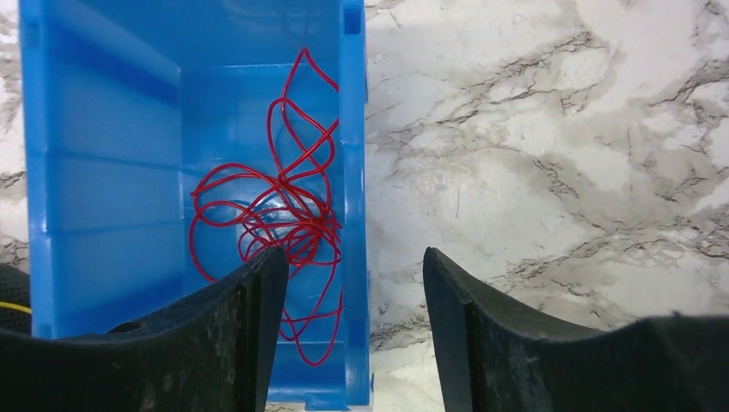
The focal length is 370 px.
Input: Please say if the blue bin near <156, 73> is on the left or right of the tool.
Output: left
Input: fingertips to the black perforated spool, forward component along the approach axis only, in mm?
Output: 28
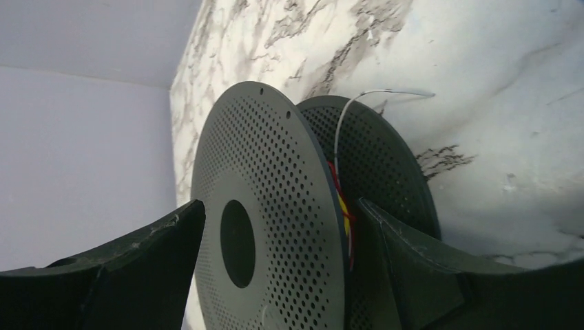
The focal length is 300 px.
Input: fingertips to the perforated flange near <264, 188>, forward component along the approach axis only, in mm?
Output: 10
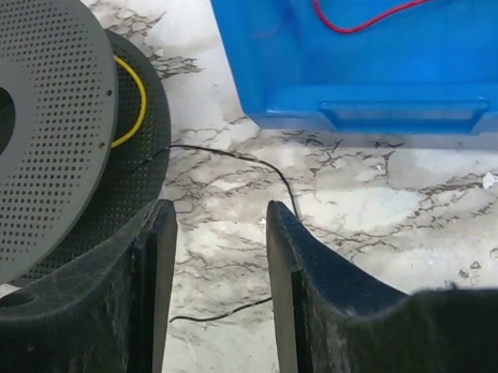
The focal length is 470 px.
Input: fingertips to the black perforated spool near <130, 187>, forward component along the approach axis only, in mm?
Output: 102
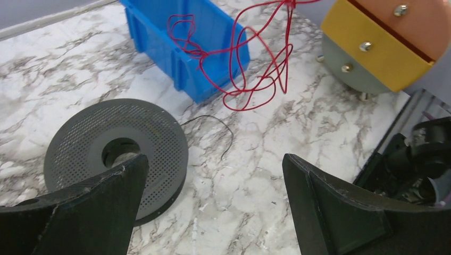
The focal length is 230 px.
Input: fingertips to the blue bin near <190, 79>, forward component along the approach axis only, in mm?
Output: 267
